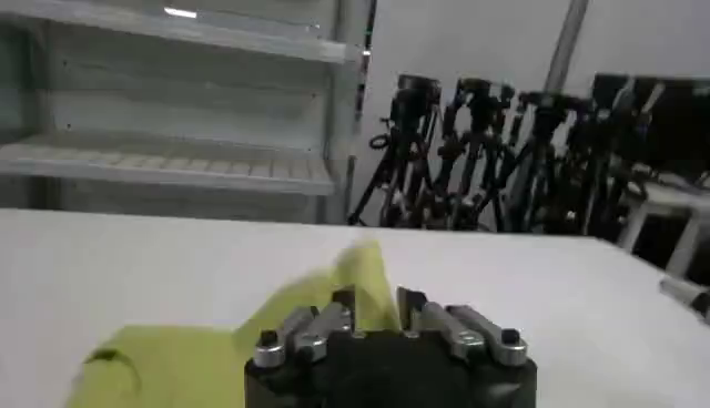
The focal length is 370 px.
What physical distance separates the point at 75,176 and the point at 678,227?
1.971 metres

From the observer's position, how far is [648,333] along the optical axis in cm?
44.8

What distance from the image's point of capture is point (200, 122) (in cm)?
127.0

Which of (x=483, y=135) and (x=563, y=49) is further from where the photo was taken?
(x=563, y=49)

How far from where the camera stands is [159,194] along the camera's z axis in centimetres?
128.5

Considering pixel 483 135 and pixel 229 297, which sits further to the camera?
pixel 483 135

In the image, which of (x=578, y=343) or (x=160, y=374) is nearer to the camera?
(x=160, y=374)

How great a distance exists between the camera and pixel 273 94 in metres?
1.287

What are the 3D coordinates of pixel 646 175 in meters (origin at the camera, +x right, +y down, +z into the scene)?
(1.323, -0.150, 1.655)

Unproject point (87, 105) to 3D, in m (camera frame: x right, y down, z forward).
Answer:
(-0.877, -0.335, 1.183)

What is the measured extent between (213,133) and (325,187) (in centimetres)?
54.1

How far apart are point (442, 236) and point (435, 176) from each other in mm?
743

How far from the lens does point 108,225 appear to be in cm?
50.8

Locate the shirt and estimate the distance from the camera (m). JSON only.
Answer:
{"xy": [178, 359], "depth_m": 0.297}

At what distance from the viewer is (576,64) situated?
1.713 meters

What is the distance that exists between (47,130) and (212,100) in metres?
0.507

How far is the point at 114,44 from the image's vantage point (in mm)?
1145

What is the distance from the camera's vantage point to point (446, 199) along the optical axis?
129.0cm
